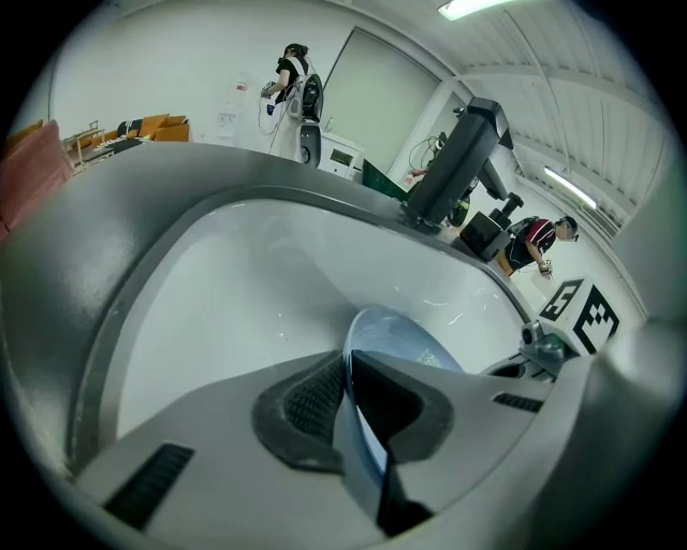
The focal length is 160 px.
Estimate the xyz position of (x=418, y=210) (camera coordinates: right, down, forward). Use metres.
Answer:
(0.094, -0.081, 0.189)

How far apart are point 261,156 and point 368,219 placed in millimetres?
141

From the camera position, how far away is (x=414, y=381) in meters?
0.06

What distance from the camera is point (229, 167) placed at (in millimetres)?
106

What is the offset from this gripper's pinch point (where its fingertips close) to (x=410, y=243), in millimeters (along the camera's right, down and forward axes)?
(68, -88, 67)

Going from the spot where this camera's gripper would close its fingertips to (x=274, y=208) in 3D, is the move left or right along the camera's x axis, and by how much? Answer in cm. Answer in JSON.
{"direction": "left", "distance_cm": 6.3}

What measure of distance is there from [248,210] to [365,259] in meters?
0.12

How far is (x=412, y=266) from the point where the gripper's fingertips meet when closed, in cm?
12.8

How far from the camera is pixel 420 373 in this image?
0.225ft

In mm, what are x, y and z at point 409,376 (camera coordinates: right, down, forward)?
(31, 49, 67)

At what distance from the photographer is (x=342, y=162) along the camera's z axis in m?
1.87

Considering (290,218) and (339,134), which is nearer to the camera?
(290,218)

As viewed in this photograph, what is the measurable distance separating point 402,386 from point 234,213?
0.14 metres

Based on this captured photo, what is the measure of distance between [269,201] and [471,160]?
8.62 inches

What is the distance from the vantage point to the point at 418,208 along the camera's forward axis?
188 millimetres

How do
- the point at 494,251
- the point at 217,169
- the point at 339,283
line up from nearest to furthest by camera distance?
the point at 217,169
the point at 339,283
the point at 494,251

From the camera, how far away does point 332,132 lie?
1.96m

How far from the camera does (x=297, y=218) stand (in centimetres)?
12.9

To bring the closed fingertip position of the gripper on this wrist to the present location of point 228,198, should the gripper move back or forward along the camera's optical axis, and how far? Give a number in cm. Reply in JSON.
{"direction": "back", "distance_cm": 2.5}

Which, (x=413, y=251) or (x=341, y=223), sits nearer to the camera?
(x=341, y=223)

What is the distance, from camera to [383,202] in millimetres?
188

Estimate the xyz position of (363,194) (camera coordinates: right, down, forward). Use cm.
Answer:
(2.2, -9.1, 17.5)

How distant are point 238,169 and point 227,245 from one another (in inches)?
2.76

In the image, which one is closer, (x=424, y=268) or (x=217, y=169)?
(x=217, y=169)

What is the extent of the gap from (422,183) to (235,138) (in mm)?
2445

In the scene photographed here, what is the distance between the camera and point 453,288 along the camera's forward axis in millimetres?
231

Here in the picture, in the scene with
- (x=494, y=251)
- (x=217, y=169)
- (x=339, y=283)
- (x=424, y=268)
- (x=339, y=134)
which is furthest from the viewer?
(x=339, y=134)
